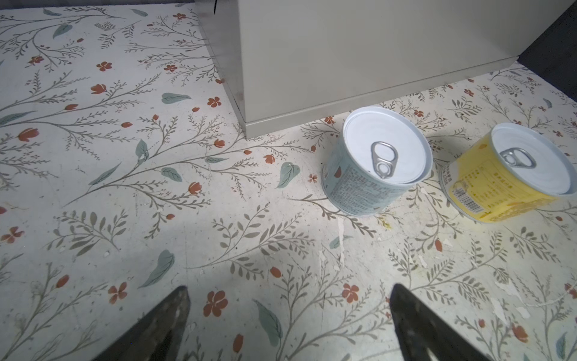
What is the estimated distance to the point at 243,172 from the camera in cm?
20.4

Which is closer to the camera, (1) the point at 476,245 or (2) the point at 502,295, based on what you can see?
(2) the point at 502,295

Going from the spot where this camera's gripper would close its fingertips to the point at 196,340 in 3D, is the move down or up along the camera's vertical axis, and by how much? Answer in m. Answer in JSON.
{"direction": "down", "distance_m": 0.050}

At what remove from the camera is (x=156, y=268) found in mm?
154

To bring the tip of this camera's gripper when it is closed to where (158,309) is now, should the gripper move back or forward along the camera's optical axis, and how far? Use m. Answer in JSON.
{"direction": "back", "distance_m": 0.017}

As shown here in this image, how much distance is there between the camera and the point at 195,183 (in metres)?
0.191

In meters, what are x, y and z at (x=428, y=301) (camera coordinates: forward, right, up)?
(0.169, 0.116, -0.094)

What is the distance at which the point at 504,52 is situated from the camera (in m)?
0.340

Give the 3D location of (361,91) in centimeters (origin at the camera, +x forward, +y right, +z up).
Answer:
(24.9, 8.9, 10.3)

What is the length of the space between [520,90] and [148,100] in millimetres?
587

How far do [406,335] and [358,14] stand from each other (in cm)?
20.5

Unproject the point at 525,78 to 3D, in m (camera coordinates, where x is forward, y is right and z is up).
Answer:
(0.382, 0.445, 0.179)

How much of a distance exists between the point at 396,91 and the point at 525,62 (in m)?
0.423

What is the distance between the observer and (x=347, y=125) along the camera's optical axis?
169mm

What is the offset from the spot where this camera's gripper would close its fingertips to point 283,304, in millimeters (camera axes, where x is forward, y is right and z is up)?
(60, -3, -37)

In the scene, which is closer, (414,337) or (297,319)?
(414,337)

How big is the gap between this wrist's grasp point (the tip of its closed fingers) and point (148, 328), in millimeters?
53

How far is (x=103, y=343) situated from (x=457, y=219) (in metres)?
0.312

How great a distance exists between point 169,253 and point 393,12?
27.1 centimetres

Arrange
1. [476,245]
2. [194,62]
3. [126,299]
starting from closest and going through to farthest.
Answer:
[126,299]
[476,245]
[194,62]

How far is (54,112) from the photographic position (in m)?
0.206

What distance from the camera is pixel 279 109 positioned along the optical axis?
21.3cm

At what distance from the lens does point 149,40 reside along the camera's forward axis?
283mm

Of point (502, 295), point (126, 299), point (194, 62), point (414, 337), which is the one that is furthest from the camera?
point (194, 62)

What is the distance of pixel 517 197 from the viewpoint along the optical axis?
175 millimetres

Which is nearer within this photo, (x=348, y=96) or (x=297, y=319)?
(x=297, y=319)

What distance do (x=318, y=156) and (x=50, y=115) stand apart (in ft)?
0.907
